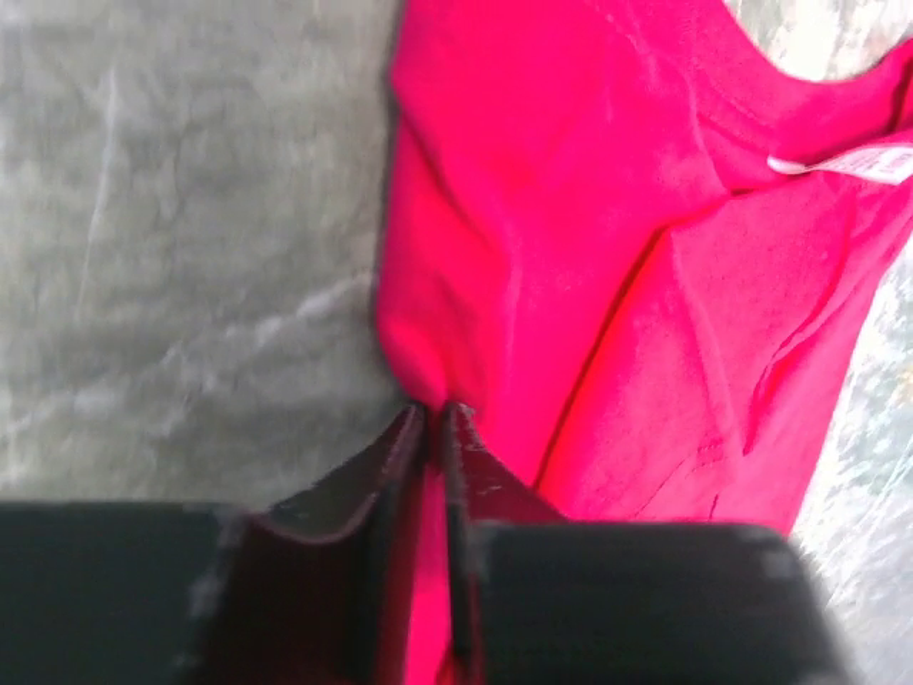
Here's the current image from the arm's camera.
If the goal is to get the small white neck label @ <889, 163> nearer the photo's vertical midline, should I tap its left or right side?
Answer: right
If the small white neck label @ <889, 163> were pushed sideways toward the image's middle, would it go right or left?
Answer: left
